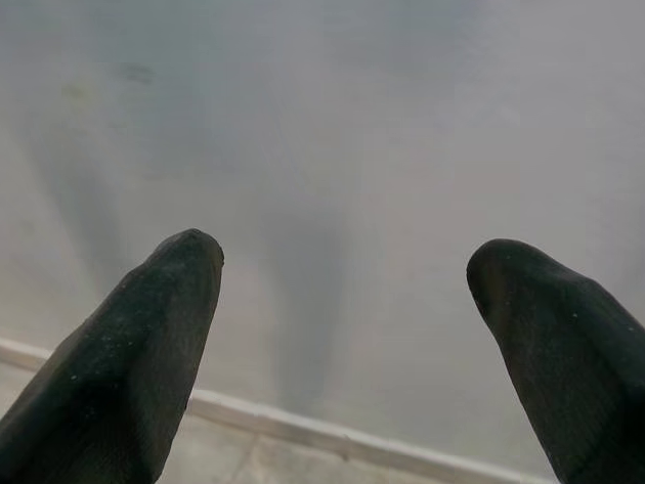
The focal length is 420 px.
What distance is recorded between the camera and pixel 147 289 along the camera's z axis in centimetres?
7.0

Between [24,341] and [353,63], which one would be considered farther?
[24,341]

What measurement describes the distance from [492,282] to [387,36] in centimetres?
25.5

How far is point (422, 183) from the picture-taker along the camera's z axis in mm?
368

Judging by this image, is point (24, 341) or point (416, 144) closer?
point (416, 144)

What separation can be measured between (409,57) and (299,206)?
6.93 inches

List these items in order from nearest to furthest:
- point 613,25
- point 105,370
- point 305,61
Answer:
point 105,370 → point 613,25 → point 305,61

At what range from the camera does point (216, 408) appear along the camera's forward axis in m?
0.78

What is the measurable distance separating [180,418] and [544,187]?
0.35 metres

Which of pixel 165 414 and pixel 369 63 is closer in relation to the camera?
pixel 165 414

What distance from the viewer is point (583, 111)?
300 millimetres

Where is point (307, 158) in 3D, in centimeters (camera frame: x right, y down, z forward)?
(-1.3, -7.7, 37.8)

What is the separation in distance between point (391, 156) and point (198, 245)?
0.29 metres

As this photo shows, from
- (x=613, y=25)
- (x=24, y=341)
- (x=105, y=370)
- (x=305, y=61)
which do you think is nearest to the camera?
(x=105, y=370)

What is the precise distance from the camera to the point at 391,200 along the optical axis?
387 millimetres

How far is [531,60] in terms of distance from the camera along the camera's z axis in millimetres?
285

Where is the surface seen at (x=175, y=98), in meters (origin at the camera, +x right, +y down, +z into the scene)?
(-0.131, -0.128, 0.369)

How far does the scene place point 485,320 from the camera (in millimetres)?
98

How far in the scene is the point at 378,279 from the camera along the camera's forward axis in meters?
0.46

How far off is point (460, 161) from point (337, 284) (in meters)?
0.21

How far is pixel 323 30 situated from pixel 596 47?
18.4 centimetres

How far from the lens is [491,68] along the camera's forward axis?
0.963 ft

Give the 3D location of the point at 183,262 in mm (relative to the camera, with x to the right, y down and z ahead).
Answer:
(-27, 4, 81)
